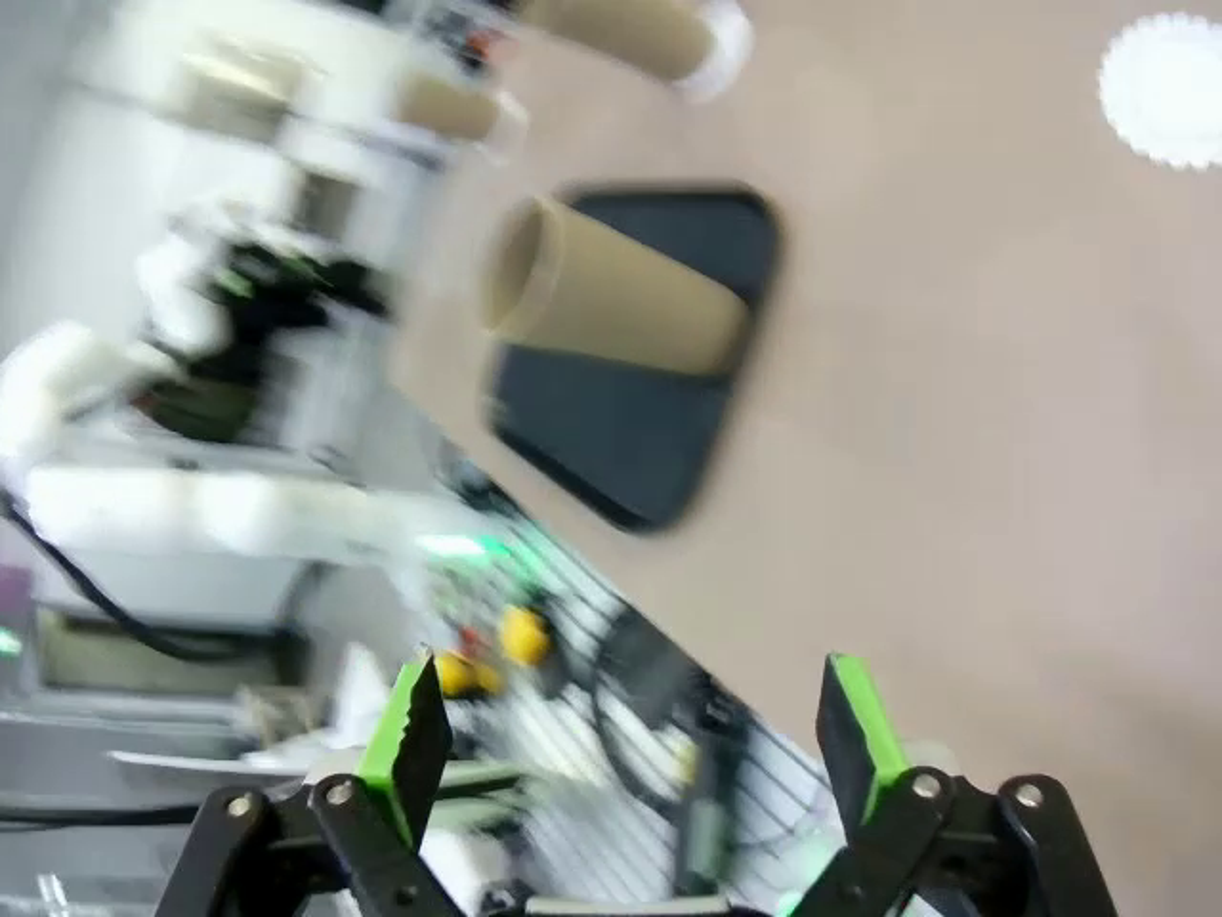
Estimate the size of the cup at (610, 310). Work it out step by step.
True size ~ 16.9 cm
Edges: (495, 253), (724, 368)
Size in pixels = sqrt((724 - 495)**2 + (368 - 253)**2) = 256 px
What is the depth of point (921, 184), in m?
0.35
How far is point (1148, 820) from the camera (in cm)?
21.1
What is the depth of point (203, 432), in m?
3.42
